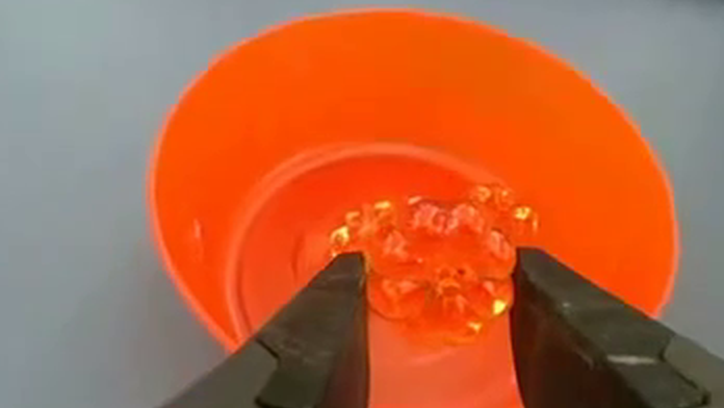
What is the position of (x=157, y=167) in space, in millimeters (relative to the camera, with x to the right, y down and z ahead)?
(-45, -8, 147)

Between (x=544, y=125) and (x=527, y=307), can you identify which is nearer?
(x=527, y=307)

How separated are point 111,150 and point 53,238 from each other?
3.6 centimetres

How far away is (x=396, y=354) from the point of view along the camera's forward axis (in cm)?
16.7

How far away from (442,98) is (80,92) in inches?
4.90

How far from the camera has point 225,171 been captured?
0.179 metres

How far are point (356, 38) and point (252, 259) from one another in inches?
2.66

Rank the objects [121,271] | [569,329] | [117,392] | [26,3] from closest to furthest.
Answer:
[569,329] < [117,392] < [121,271] < [26,3]

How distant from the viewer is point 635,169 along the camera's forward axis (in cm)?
15.8

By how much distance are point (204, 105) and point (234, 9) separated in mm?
113

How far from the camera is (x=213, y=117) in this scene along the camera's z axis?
0.172 metres

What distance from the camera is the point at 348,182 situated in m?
0.201

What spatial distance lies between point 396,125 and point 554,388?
130 mm

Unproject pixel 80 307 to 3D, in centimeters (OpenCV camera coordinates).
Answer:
(-7.3, 2.7, 17.7)

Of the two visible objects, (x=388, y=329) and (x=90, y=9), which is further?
(x=90, y=9)

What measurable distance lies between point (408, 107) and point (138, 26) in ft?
0.395

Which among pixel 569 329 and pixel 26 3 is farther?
pixel 26 3

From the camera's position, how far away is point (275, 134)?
0.193m

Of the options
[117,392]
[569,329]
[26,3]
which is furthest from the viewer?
[26,3]

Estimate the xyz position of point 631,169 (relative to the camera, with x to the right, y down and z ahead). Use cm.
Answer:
(6.5, -0.8, 16.0)

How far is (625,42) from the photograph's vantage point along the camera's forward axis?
27.3cm

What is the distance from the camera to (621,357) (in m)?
0.071

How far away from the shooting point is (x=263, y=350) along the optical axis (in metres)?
0.071
